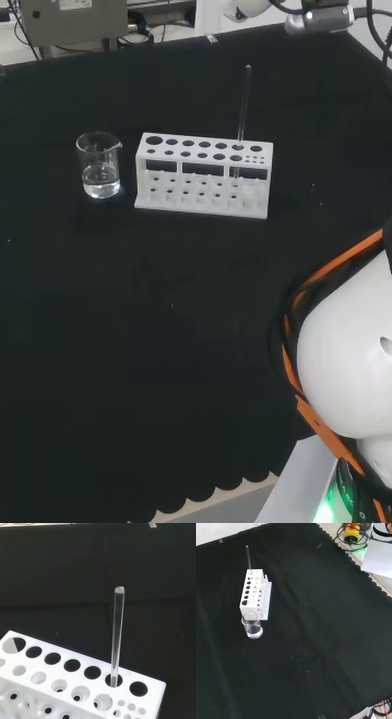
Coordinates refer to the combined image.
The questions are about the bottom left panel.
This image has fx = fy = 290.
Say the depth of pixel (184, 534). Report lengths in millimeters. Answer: 771 mm
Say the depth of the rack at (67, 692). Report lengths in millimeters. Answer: 337 mm
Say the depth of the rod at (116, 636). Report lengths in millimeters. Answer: 263 mm
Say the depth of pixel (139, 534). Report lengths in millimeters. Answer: 780 mm
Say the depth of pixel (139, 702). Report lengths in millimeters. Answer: 327 mm
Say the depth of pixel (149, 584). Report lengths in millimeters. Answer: 625 mm
